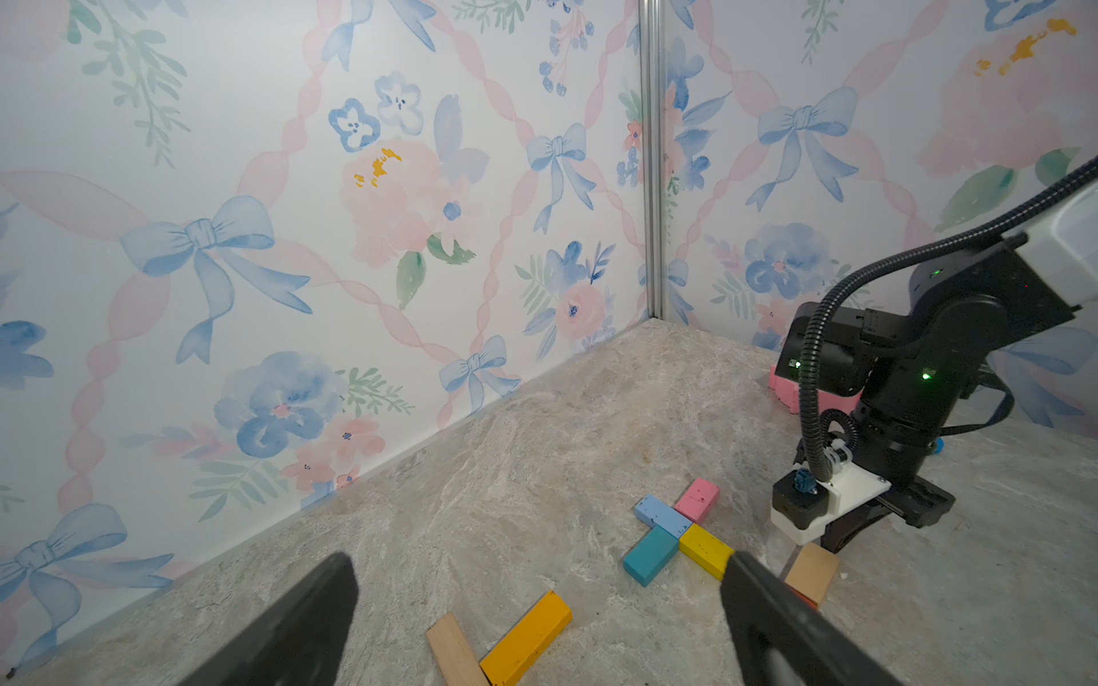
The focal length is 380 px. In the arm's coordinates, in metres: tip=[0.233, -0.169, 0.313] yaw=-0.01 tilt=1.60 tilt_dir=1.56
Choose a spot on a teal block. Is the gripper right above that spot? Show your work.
Teal block: at (657, 546)
Spot straight below the gripper: below the image
Error right in the image ~ 0.082 m
Error up in the image ~ 0.224 m
Image right, in the arm's axes = (cos(yaw), sin(yaw)) = (cos(-0.01), sin(-0.01)) = (1.000, -0.010)
Image up, in the arm's axes = (-sin(yaw), cos(yaw)) = (0.010, 1.000)
Move = error right * image right + error up * image up = 0.082 * (1.000, -0.010) + 0.224 * (0.010, 1.000) = (0.084, 0.223) m
New position = tip + move = (0.233, -0.169) + (0.084, 0.223) = (0.317, 0.054) m
Distance to move = sqrt(0.084**2 + 0.223**2) = 0.238 m
Lined up (within 0.02 m)? 0.238 >= 0.02, so no
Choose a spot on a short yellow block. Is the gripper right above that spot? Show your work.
Short yellow block: at (524, 644)
Spot straight below the gripper: below the image
Error right in the image ~ -0.061 m
Error up in the image ~ 0.145 m
Image right, in the arm's axes = (cos(yaw), sin(yaw)) = (cos(-0.01), sin(-0.01)) = (1.000, -0.010)
Image up, in the arm's axes = (-sin(yaw), cos(yaw)) = (0.010, 1.000)
Move = error right * image right + error up * image up = -0.061 * (1.000, -0.010) + 0.145 * (0.010, 1.000) = (-0.060, 0.146) m
New position = tip + move = (0.233, -0.169) + (-0.060, 0.146) = (0.173, -0.023) m
Distance to move = sqrt((-0.060)**2 + 0.146**2) = 0.158 m
Lined up (within 0.02 m)? 0.158 >= 0.02, so no
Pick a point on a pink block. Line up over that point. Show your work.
Pink block: at (695, 503)
Spot straight below the gripper: below the image
Error right in the image ~ 0.138 m
Error up in the image ~ 0.270 m
Image right, in the arm's axes = (cos(yaw), sin(yaw)) = (cos(-0.01), sin(-0.01)) = (1.000, -0.010)
Image up, in the arm's axes = (-sin(yaw), cos(yaw)) = (0.010, 1.000)
Move = error right * image right + error up * image up = 0.138 * (1.000, -0.010) + 0.270 * (0.010, 1.000) = (0.141, 0.269) m
New position = tip + move = (0.233, -0.169) + (0.141, 0.269) = (0.374, 0.100) m
Distance to move = sqrt(0.141**2 + 0.269**2) = 0.304 m
Lined up before moving (within 0.02 m)? 0.304 >= 0.02, so no
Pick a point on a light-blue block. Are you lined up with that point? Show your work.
Light-blue block: at (653, 510)
Spot straight below the gripper: below the image
Error right in the image ~ 0.089 m
Error up in the image ~ 0.269 m
Image right, in the arm's axes = (cos(yaw), sin(yaw)) = (cos(-0.01), sin(-0.01)) = (1.000, -0.010)
Image up, in the arm's axes = (-sin(yaw), cos(yaw)) = (0.010, 1.000)
Move = error right * image right + error up * image up = 0.089 * (1.000, -0.010) + 0.269 * (0.010, 1.000) = (0.092, 0.268) m
New position = tip + move = (0.233, -0.169) + (0.092, 0.268) = (0.325, 0.099) m
Distance to move = sqrt(0.092**2 + 0.268**2) = 0.283 m
Lined up (within 0.02 m)? 0.283 >= 0.02, so no
